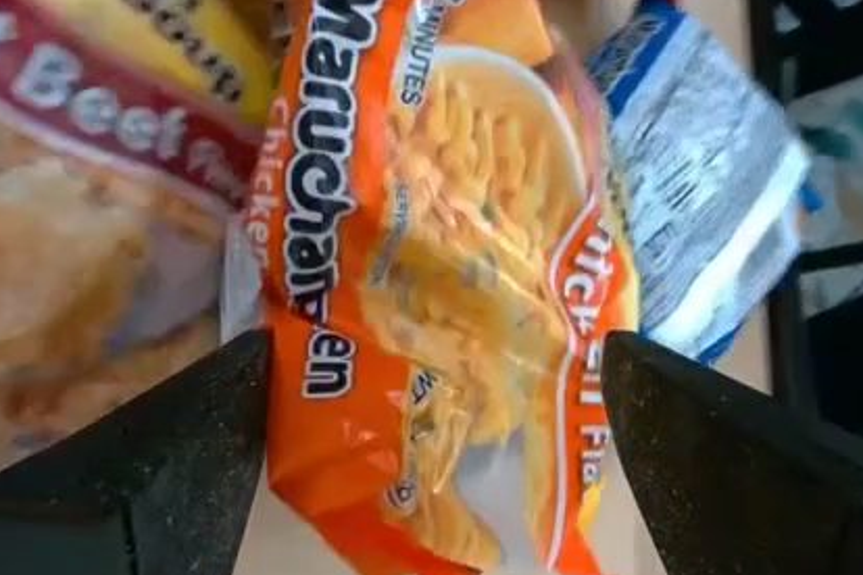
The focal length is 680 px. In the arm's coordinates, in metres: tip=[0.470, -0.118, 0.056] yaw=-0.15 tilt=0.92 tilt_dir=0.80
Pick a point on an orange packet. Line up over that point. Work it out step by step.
Orange packet: at (440, 253)
Spot straight below the gripper: (434, 355)
Error right in the image ≈ -0.008 m
Error up in the image ≈ 0.013 m
Image right, in the arm's axes = (cos(yaw), sin(yaw)) = (cos(-0.15), sin(-0.15)) = (0.989, -0.149)
Image up, in the arm's axes = (-sin(yaw), cos(yaw)) = (0.149, 0.989)
Move = error right × image right + error up × image up = -0.008 × (0.989, -0.149) + 0.013 × (0.149, 0.989) = (-0.006, 0.014) m
New position = tip + move = (0.470, -0.118) + (-0.006, 0.014) = (0.464, -0.104) m
Length of the move = √((-0.006)² + 0.014²) = 0.015 m
Lined up before the move (within 0.02 m)? 0.015 < 0.02, so yes
